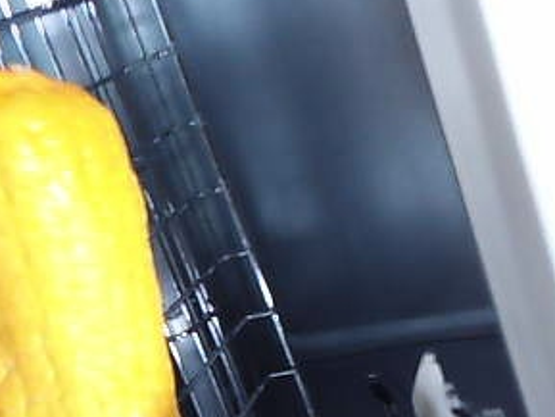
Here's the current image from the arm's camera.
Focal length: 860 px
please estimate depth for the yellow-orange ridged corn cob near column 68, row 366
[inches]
about 6.5 inches

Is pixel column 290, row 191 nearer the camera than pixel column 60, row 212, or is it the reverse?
pixel column 60, row 212

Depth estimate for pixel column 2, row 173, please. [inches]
about 6.3 inches

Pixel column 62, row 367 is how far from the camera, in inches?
about 6.5 inches

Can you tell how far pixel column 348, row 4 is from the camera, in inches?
about 13.3 inches

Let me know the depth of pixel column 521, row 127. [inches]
about 6.3 inches

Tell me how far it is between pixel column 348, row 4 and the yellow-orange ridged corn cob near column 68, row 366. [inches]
about 8.5 inches

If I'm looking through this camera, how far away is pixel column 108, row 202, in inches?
about 6.7 inches

